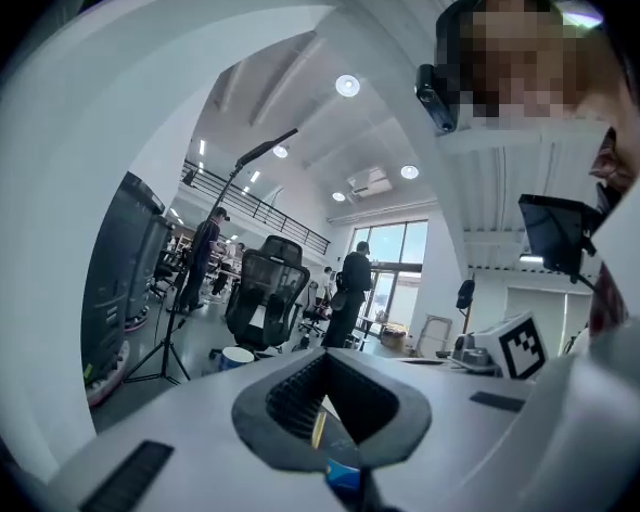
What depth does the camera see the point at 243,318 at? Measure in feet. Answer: about 3.6 feet
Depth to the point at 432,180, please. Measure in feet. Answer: about 5.1 feet
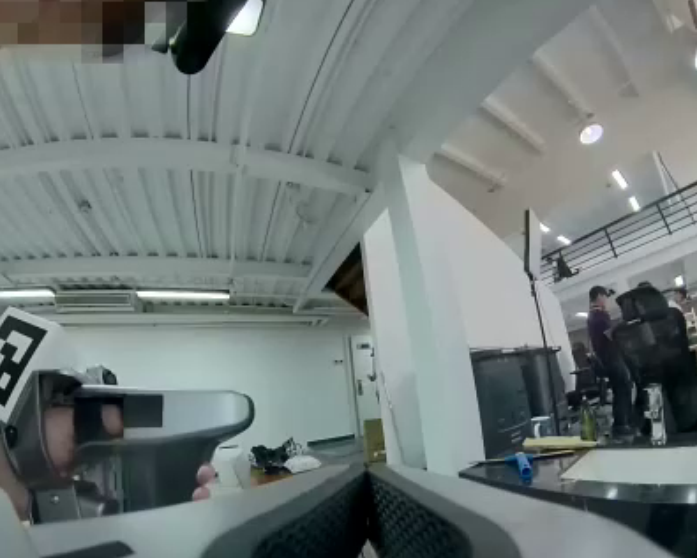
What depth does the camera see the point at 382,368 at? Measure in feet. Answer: about 6.9 feet
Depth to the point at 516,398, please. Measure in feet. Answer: about 5.0 feet
